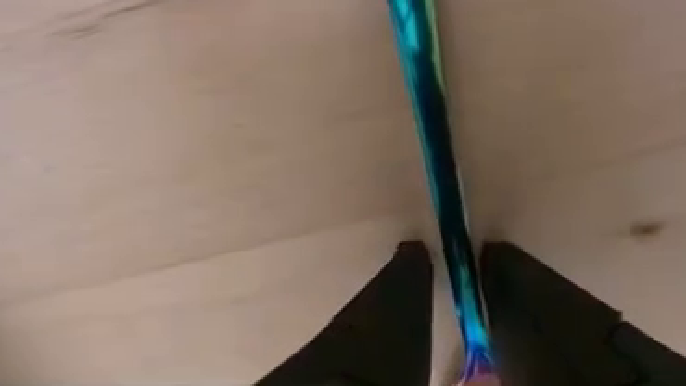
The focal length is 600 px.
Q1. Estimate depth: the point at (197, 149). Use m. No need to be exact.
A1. 0.08

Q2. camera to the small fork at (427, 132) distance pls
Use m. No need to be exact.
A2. 0.08

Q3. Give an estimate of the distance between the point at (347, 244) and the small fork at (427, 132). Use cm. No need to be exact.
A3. 2

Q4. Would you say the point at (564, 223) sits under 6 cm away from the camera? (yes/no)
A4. no

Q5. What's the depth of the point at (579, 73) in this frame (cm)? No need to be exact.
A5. 7

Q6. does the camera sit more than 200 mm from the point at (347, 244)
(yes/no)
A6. no

